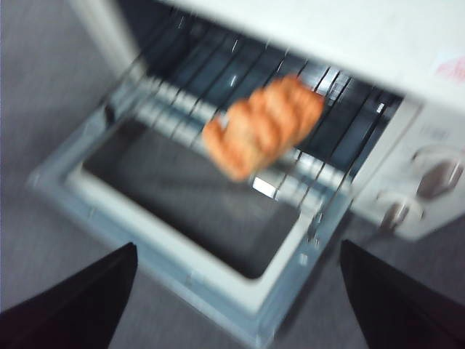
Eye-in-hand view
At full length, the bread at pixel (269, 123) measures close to 0.10 m.
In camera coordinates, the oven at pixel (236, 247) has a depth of 0.34 m.
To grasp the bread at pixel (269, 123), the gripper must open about 0.05 m.
